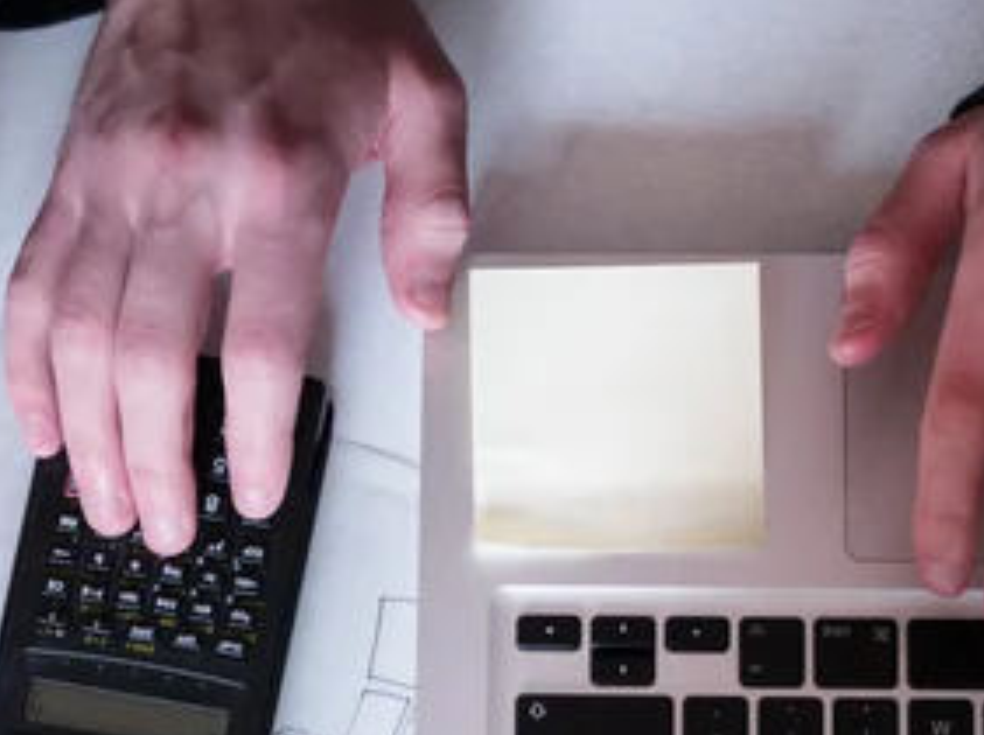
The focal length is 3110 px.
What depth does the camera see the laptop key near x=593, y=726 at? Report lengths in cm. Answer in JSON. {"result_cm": 78.8}
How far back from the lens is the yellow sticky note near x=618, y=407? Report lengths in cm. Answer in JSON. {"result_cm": 79.4}
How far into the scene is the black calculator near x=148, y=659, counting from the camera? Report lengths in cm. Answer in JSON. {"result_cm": 82.2}
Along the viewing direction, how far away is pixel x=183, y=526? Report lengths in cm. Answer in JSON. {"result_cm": 81.3}
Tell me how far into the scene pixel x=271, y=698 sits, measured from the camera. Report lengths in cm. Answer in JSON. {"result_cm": 82.1}
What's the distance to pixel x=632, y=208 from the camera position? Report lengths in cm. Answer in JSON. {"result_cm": 84.4}
